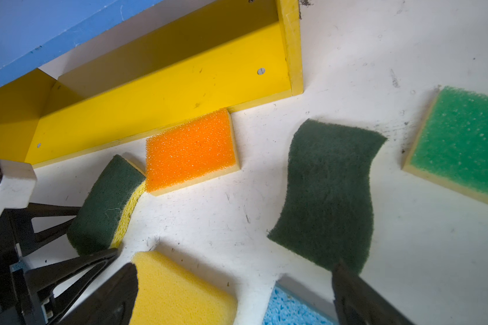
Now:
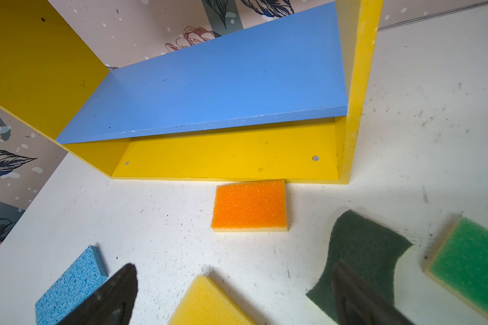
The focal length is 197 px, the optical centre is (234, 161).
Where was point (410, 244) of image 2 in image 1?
[384, 139]
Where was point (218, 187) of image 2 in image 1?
[148, 141]
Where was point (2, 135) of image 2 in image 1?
out of view
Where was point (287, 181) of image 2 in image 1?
[232, 110]
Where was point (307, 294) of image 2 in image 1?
[269, 235]
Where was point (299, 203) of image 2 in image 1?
[249, 133]
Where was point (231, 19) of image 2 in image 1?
out of view
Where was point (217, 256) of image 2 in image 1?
[163, 223]
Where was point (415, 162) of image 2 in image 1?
[379, 43]
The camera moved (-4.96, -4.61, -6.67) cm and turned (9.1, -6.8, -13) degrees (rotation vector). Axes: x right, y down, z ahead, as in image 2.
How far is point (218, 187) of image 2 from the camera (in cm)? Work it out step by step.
Same point in image 1: (148, 141)
Lens distortion: small
Without the rotation = (148, 141) rotated by (-9.1, 6.8, 13) degrees = (178, 157)
Parallax in x = 178 − 218 = -40 px
Pixels from centre = 178 − 234 = -56 px
Depth = (focal length × move right − pixels from centre × move ahead) / parallax = (197 × (-4.96) − (-56) × (-6.67)) / (-40) = (-977.12 − 373.52) / (-40) = -1350.64 / (-40) = 33.8 cm
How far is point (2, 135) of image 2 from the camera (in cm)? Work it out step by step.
Same point in image 1: out of view, so can't triangulate
Depth by eye ≈ 56.7 cm
